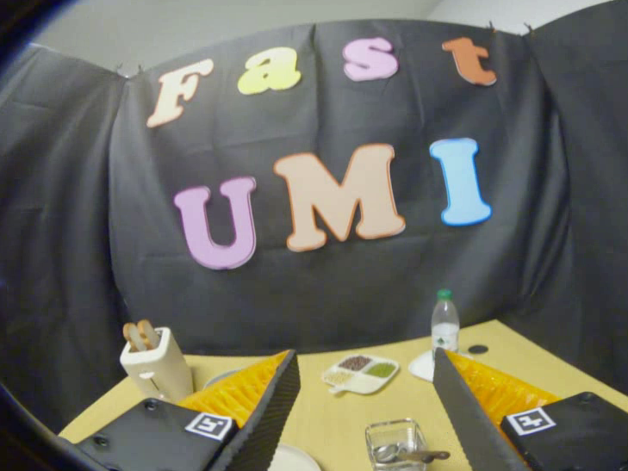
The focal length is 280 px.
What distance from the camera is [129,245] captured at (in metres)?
0.943

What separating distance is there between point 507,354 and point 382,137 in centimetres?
81.1

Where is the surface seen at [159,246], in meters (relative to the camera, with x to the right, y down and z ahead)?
(-0.569, 0.041, 0.924)

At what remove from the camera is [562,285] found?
0.638 m

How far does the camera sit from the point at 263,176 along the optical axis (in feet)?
2.893

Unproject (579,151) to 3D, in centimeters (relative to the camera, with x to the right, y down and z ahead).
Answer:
(82.4, -33.4, 56.4)

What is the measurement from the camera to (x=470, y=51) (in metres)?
0.754

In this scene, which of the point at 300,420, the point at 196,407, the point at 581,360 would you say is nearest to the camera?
the point at 196,407

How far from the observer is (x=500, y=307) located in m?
0.727

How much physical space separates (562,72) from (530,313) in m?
1.012

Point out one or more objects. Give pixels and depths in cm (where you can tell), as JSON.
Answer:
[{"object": "white toaster", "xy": [157, 368], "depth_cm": 48.9}, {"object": "clear bottle", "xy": [444, 323]}, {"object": "white divided dish", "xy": [362, 372], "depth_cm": 60.4}, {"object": "clear square cutlery holder", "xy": [397, 449]}, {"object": "pale wooden table", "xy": [331, 438], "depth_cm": 38.8}]

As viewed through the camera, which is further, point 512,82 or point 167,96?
point 167,96

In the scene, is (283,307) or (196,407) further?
(283,307)

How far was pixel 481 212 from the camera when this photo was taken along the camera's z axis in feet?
2.474

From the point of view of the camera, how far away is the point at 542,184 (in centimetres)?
67.0

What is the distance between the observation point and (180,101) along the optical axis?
950mm

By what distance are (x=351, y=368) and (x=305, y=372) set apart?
13.1 cm

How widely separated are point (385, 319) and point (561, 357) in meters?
0.677
